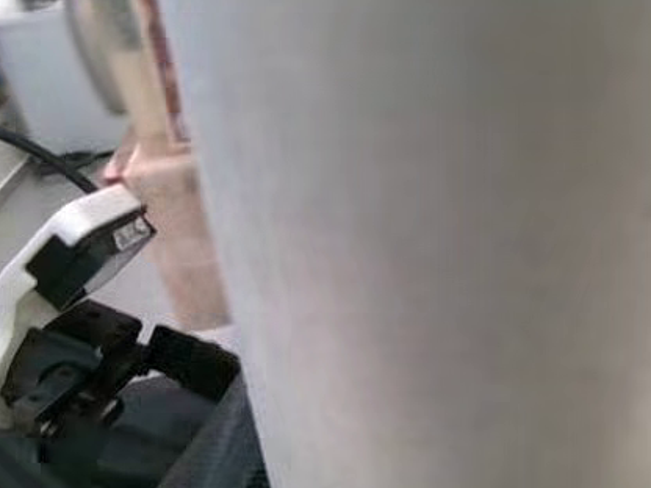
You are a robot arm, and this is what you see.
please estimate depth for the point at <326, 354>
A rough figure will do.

In this image, the depth of the point at <326, 354> is roughly 5 centimeters.

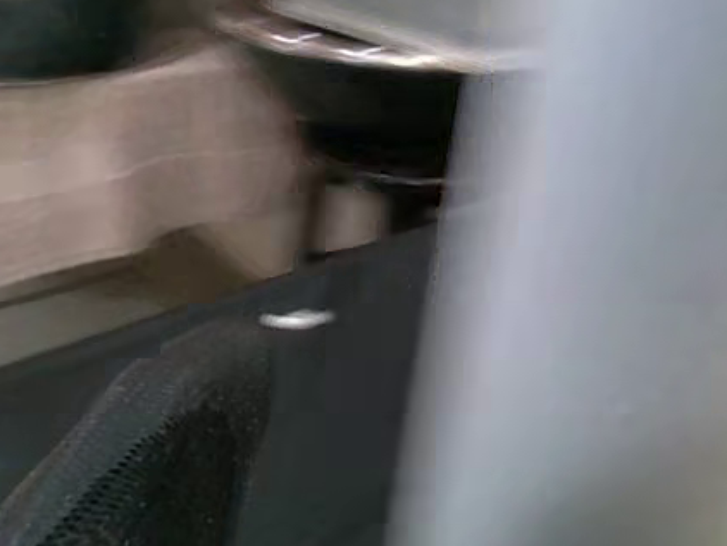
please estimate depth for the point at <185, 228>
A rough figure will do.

In this image, the depth of the point at <185, 228> is roughly 83 centimeters.

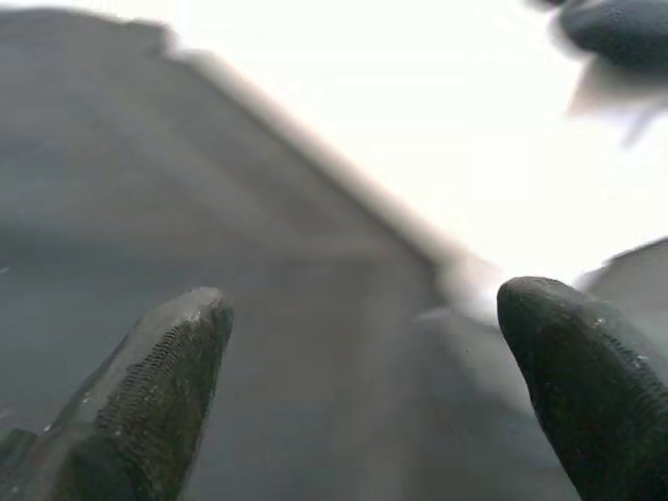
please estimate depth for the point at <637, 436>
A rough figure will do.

In this image, the depth of the point at <637, 436> is roughly 6 centimeters.

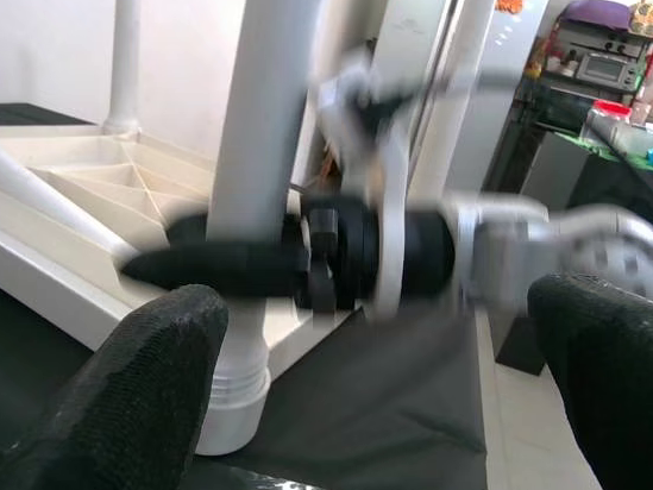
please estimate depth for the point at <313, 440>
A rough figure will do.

In this image, the depth of the point at <313, 440> is roughly 29 centimeters.

